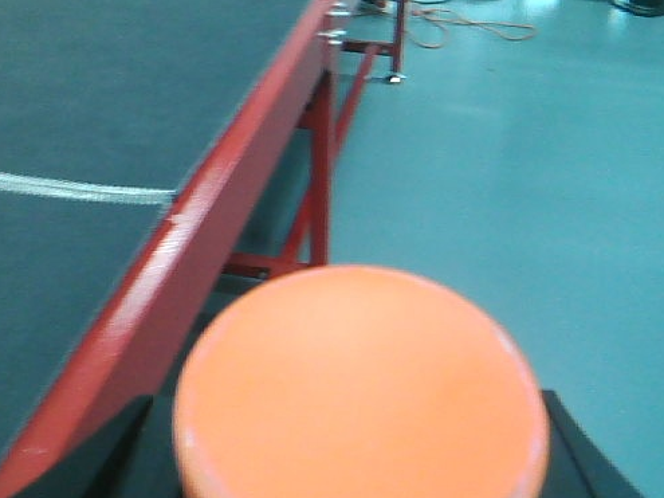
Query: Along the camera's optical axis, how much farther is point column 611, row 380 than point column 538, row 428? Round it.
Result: around 138 cm
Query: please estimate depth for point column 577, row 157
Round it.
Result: around 230 cm
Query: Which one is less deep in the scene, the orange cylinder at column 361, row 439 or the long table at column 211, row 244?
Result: the orange cylinder
